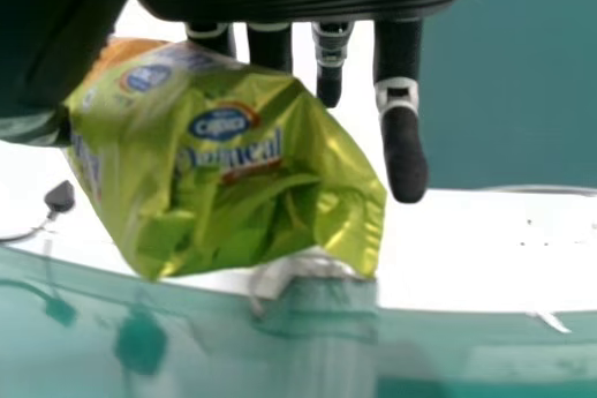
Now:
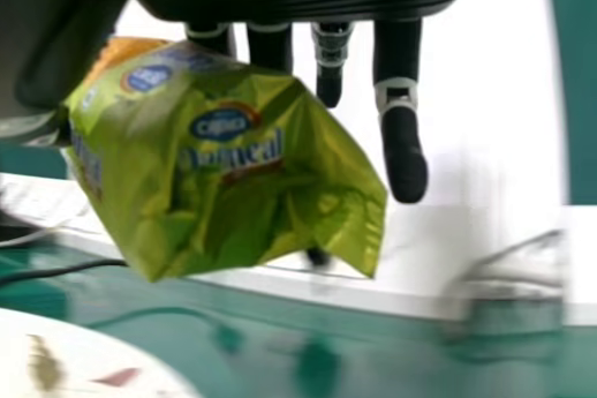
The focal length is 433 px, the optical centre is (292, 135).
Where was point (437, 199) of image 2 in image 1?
hidden
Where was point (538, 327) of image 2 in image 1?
[360, 307]
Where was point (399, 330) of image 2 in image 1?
[220, 306]
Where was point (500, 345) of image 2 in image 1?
[314, 324]
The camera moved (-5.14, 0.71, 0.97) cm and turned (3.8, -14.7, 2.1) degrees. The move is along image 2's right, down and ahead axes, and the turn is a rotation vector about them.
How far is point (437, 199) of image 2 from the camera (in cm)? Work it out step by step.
Same point in image 1: hidden, so can't triangulate
Depth by eye: about 44.9 cm
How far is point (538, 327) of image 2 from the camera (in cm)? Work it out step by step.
Same point in image 1: (360, 307)
Lens distortion: too large to triangulate
Depth by eye: about 29.7 cm
